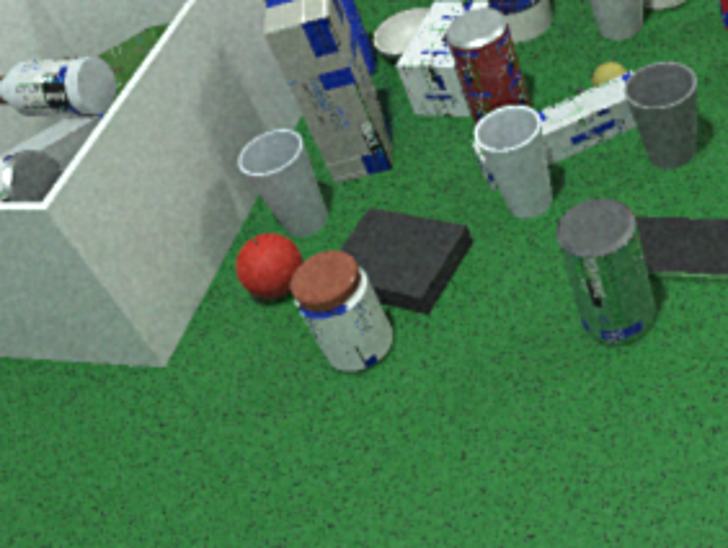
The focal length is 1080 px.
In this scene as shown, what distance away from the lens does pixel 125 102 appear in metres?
1.029

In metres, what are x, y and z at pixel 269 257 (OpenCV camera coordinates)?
(-0.089, -0.017, 1.069)

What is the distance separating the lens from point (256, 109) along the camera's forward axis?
4.013 feet

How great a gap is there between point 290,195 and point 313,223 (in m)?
0.052

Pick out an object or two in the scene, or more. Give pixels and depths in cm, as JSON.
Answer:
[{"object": "box", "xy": [406, 257], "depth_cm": 104.9}, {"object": "cup", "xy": [517, 164], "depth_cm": 100.6}, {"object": "can", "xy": [486, 63], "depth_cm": 110.1}]

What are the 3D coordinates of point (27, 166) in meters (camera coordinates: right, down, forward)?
(-0.309, -0.101, 1.055)

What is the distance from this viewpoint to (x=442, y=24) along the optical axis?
47.85 inches

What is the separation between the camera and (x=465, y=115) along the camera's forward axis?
1205 millimetres

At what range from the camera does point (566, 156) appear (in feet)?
3.629

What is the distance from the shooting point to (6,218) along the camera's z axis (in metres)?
0.976

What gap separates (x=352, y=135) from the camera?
3.781ft

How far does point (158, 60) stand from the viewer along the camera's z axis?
1.069 metres
